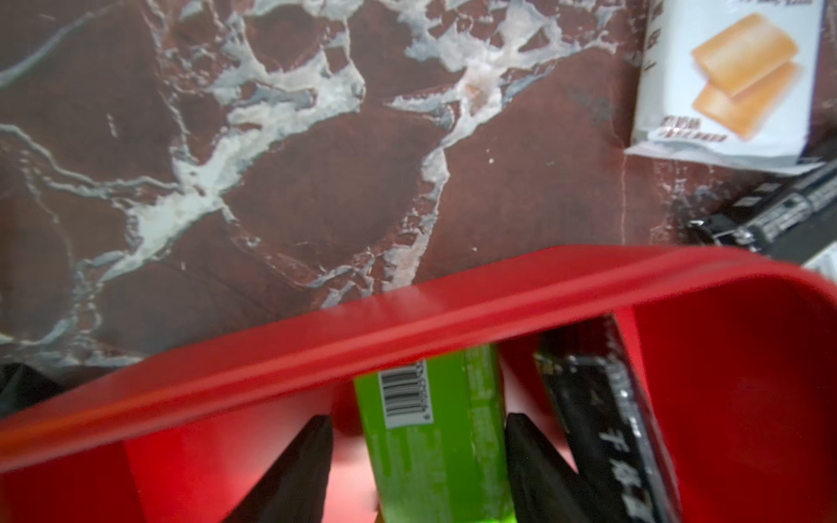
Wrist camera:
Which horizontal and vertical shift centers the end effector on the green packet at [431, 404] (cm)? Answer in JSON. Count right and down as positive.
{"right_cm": 0.4, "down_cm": -1.7}
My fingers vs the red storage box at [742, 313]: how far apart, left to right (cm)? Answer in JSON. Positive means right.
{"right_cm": 6.8}
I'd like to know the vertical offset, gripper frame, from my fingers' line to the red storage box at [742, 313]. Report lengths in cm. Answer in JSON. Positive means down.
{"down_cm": -5.1}
